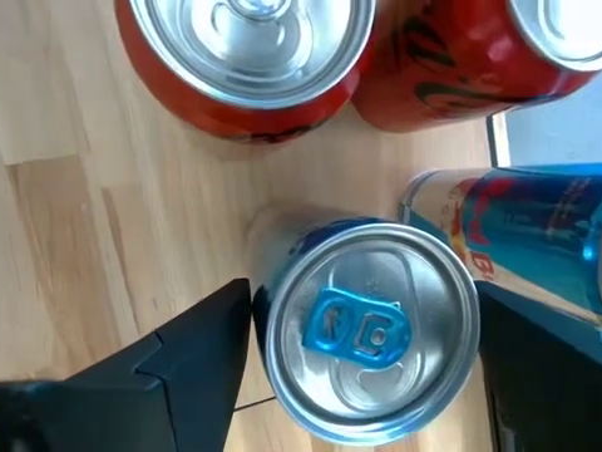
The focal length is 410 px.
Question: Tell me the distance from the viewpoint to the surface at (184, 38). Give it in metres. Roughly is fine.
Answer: 0.09 metres

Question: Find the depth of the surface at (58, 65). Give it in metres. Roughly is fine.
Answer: 0.24 metres

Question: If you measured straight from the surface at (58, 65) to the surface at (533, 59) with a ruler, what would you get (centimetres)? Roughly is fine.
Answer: 24 centimetres

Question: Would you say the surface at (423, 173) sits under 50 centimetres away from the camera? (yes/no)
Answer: yes

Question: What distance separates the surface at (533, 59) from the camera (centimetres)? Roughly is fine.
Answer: 11 centimetres

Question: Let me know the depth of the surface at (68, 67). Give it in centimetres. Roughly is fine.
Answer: 24 centimetres

